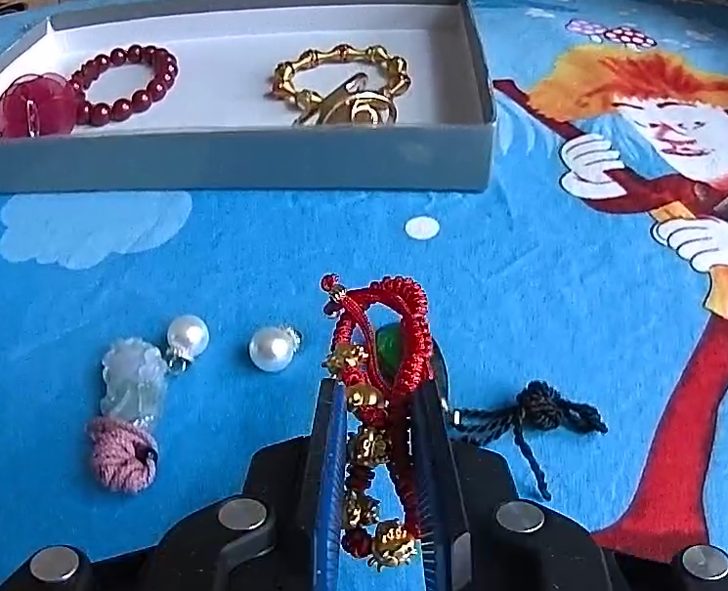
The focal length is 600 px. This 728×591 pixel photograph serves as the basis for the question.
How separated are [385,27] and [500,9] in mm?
91

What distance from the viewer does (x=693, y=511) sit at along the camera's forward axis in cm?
14.7

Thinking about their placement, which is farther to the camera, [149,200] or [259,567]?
[149,200]

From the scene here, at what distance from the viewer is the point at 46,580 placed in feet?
0.199

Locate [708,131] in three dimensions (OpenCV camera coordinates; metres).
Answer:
(0.184, -0.085, 0.275)

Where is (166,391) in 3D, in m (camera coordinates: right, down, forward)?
(-0.061, 0.030, 0.179)

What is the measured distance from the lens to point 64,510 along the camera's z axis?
0.155 metres

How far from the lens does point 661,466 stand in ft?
0.518

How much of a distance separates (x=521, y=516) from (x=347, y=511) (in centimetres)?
4.8

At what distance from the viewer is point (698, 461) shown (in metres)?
0.157

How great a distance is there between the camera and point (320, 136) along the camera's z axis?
22.6cm

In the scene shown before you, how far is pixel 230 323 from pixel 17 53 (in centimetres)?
27.5

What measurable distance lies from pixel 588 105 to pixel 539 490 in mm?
212

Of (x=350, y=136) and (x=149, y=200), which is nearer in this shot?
(x=350, y=136)

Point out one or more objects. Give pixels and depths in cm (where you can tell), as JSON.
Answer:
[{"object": "tray", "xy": [212, 175], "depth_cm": 24.4}, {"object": "red bead bracelet", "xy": [124, 87]}, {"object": "red cord bracelet", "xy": [378, 351]}]

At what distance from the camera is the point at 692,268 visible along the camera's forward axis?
0.210 meters

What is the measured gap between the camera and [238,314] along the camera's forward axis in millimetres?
205

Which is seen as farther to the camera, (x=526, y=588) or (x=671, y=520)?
(x=671, y=520)
